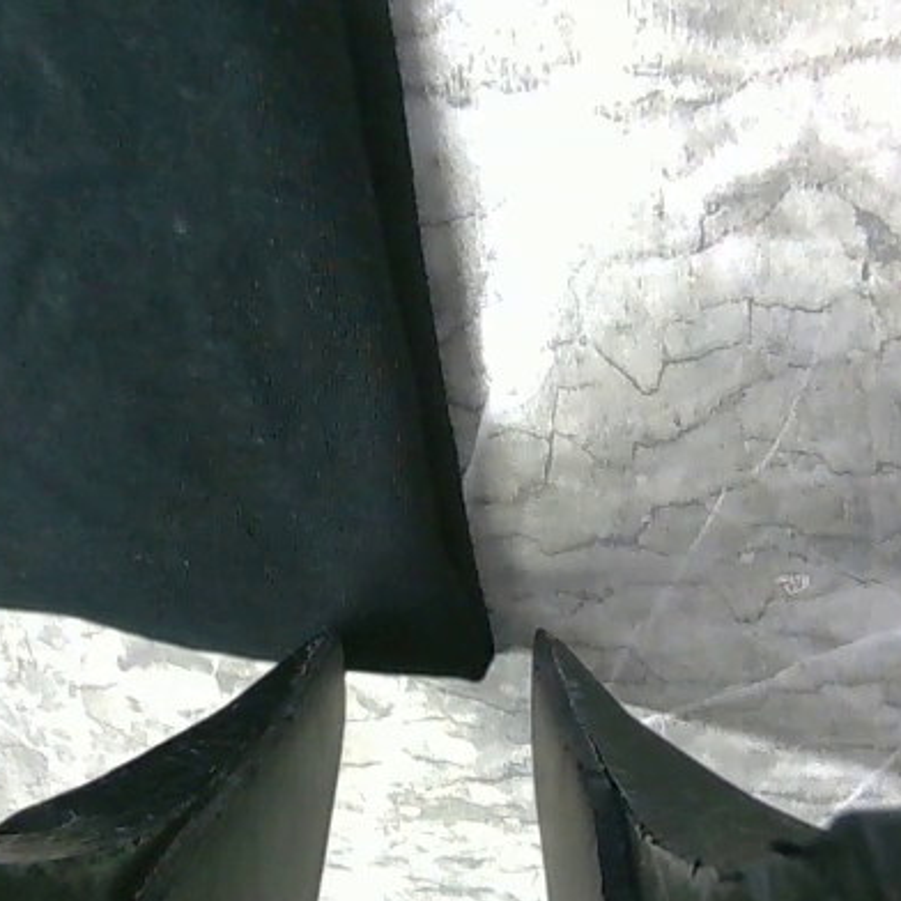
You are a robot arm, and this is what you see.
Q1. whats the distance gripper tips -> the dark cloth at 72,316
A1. Approximately 7.8 cm.

